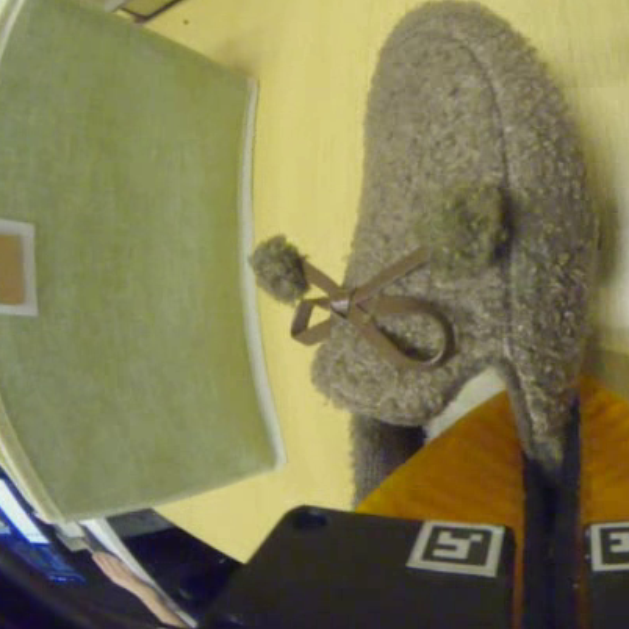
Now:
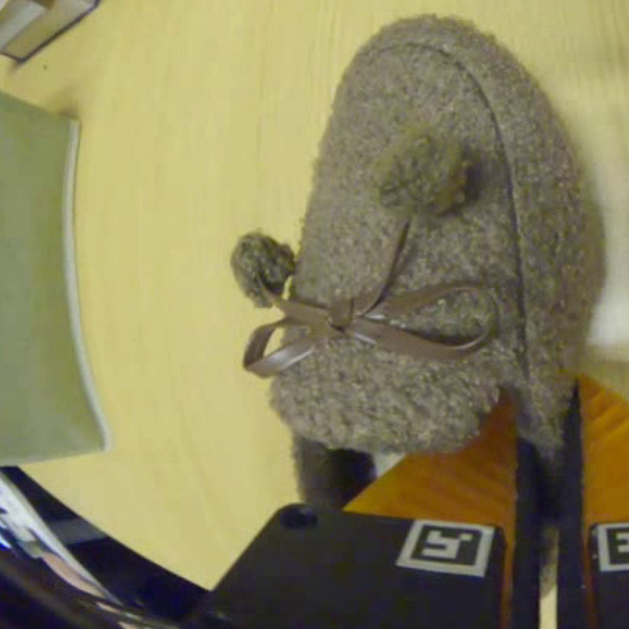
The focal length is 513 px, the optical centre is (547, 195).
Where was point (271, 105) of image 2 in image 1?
[596, 63]
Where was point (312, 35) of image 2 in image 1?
out of view
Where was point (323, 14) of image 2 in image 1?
out of view
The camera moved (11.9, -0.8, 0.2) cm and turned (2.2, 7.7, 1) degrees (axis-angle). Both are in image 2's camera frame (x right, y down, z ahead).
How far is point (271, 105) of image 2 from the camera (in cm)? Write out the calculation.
In image 1: (596, 63)
Lens distortion: too large to triangulate
Depth by eye ≈ 21.1 cm
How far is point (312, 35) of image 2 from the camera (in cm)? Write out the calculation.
In image 1: out of view, so can't triangulate
Depth by eye ≈ 21.8 cm
